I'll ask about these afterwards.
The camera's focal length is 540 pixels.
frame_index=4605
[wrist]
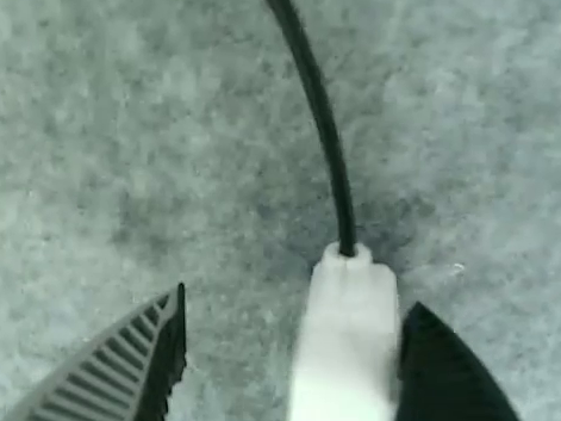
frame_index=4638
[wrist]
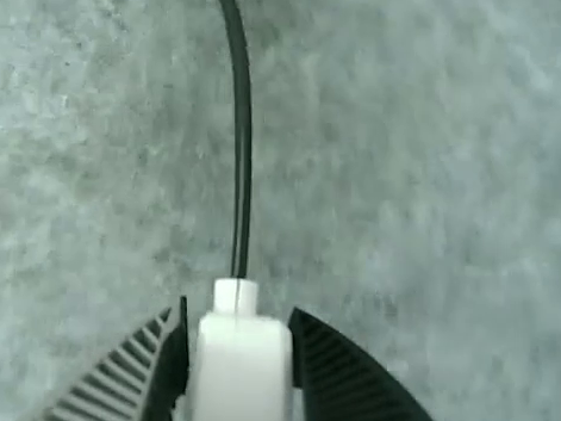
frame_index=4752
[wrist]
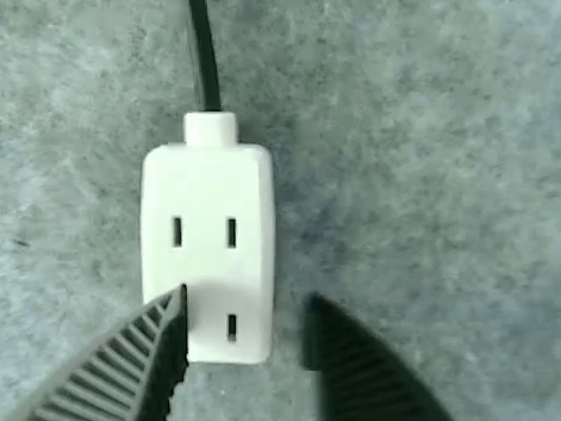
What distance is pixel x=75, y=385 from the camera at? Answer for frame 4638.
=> 8.8 cm
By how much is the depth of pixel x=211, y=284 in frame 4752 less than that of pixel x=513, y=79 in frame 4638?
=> 2.8 cm
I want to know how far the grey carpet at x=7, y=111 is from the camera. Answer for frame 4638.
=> 12.4 cm
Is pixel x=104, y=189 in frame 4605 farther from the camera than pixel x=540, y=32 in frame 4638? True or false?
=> false
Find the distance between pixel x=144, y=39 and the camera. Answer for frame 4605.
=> 9.1 cm
